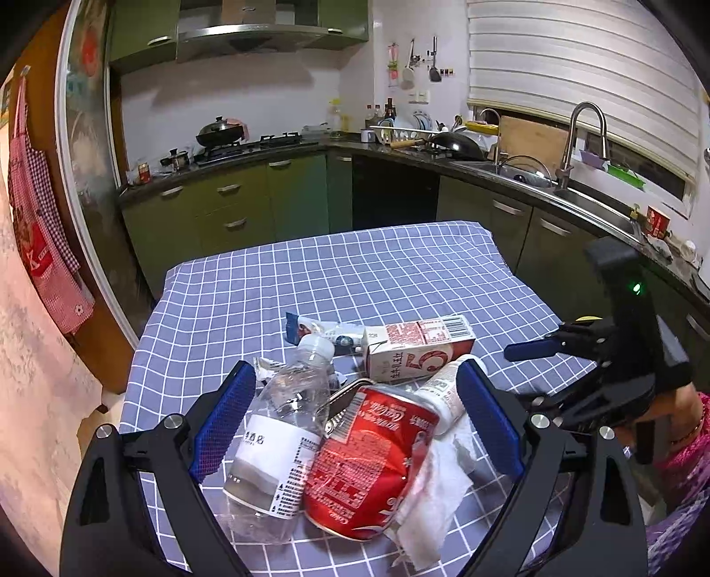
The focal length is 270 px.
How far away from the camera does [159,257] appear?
49.01 inches

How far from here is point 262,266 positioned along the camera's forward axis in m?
0.450

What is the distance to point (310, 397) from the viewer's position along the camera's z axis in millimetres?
195

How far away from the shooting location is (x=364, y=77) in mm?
1566

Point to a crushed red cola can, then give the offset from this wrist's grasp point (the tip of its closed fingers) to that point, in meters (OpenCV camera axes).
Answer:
(368,461), offset (0.011, 0.075, 0.022)

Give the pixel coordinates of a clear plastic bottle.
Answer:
[279, 444]

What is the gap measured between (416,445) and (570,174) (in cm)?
139.8

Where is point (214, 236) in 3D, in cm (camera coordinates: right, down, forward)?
(-78.6, -32.0, 140.5)

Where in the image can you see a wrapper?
(319, 330)

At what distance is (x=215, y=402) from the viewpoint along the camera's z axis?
82 millimetres

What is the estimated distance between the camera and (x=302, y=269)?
45.9cm

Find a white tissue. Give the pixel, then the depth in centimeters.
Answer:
(439,488), 14.7 centimeters

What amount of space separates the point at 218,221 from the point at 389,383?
4.737ft

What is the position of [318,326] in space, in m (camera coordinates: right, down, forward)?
(-0.038, 0.039, 0.309)

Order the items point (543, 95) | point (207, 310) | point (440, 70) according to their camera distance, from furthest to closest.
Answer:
point (440, 70)
point (543, 95)
point (207, 310)

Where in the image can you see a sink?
(597, 211)

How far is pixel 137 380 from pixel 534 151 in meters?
1.559

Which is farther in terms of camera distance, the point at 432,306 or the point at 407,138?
the point at 407,138

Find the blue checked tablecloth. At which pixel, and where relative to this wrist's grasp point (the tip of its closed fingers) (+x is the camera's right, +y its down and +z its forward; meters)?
(399, 275), offset (0.078, -0.063, 0.312)

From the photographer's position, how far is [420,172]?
1052mm

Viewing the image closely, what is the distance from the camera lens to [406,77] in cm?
139.9

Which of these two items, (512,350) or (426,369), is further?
(426,369)

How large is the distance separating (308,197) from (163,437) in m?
1.719
